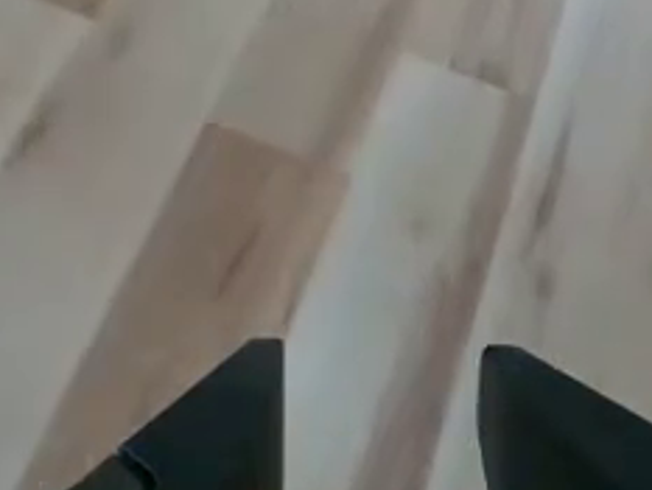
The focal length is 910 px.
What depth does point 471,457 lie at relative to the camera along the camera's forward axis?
0.225 metres

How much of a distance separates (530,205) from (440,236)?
30 millimetres

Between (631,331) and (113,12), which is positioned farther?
(113,12)

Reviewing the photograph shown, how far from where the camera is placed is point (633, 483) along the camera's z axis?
0.072m

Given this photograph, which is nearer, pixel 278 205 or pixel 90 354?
pixel 90 354

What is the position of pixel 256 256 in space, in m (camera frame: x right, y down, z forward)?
(-0.019, 0.003, 0.241)

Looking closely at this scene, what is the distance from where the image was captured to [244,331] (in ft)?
0.757

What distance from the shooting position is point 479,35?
0.290 m

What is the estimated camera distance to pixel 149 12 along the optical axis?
0.896ft

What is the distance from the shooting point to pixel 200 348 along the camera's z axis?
0.744 ft

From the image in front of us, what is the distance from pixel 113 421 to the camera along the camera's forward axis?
8.45 inches

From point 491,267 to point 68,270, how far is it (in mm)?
113

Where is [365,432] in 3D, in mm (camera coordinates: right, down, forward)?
(10, 46, 224)

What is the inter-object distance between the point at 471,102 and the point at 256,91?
0.066 metres

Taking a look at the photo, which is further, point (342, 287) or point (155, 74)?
point (155, 74)

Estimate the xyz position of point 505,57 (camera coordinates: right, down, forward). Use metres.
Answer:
(0.057, -0.060, 0.287)

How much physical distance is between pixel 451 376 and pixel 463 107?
87 mm

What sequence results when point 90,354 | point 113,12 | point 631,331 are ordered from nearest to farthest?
point 90,354
point 631,331
point 113,12

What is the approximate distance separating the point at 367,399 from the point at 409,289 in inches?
1.31

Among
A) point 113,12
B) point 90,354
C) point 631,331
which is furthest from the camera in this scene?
point 113,12

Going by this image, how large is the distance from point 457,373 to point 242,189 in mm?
76

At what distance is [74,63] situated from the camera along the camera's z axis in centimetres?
26.0

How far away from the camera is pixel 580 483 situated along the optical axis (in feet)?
0.255
